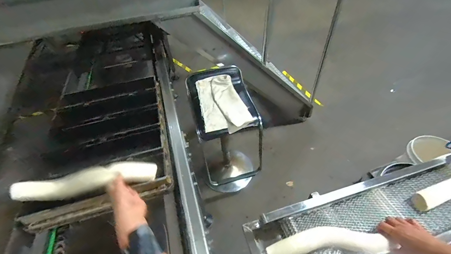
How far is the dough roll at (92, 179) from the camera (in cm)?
54.4
